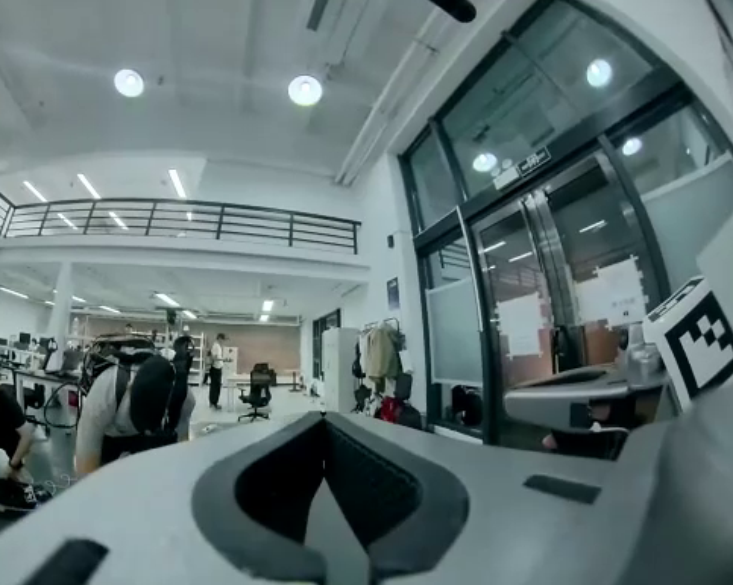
**Question:** Determine whether the spot at pixel (443, 165) is positioned farther from the camera than the spot at pixel (319, 156).
**Answer:** no

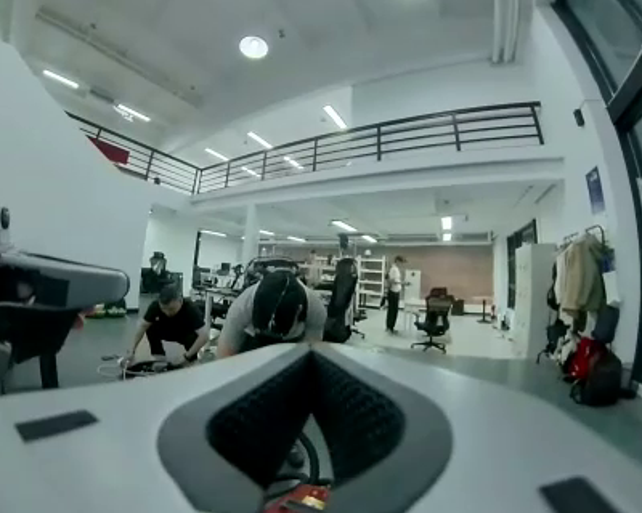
**Question:** Determine whether the spot at pixel (480, 119) is positioned farther from the camera than the spot at pixel (215, 106).
**Answer:** no

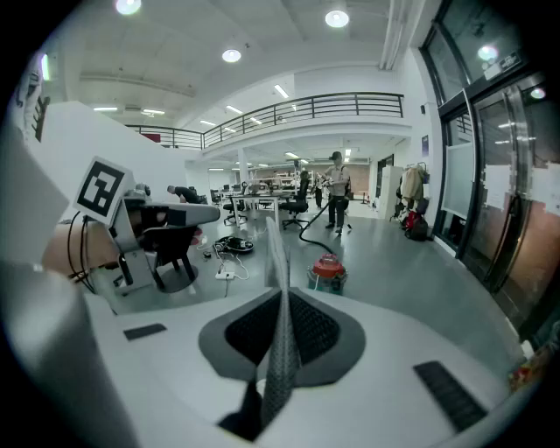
**Question:** Determine whether the spot at pixel (236, 147) is positioned farther from the camera than the spot at pixel (268, 107).
**Answer:** yes

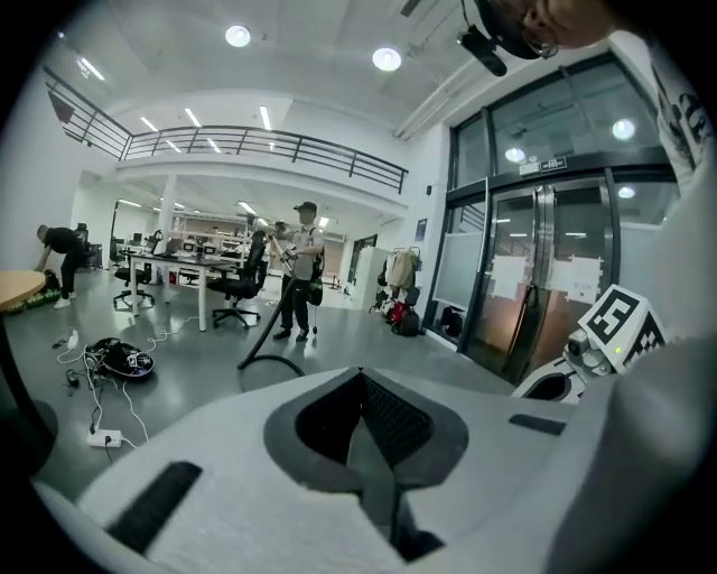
**Question:** Determine whether the spot at pixel (226, 342) is positioned farther from the camera than the spot at pixel (374, 334).
**Answer:** no

